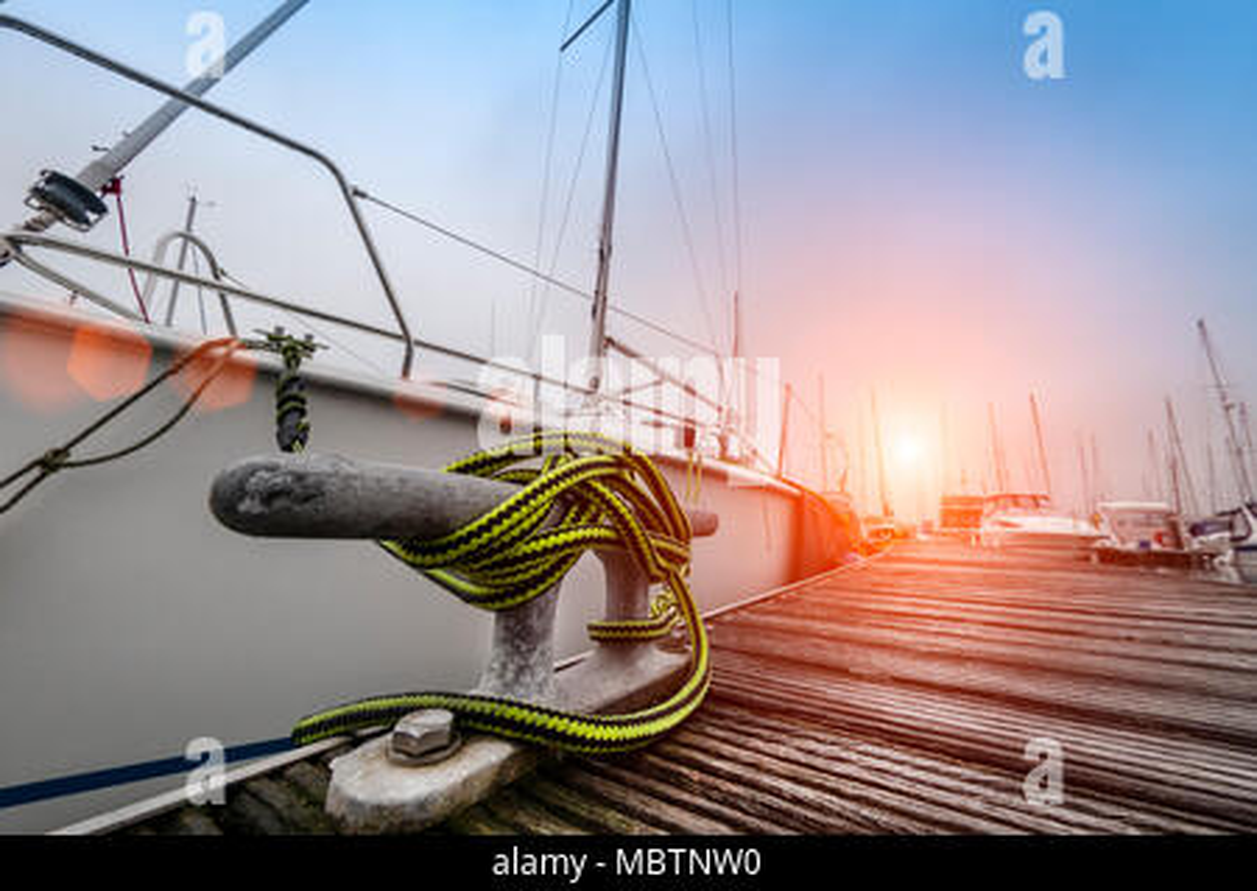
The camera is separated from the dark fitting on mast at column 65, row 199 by four feet.
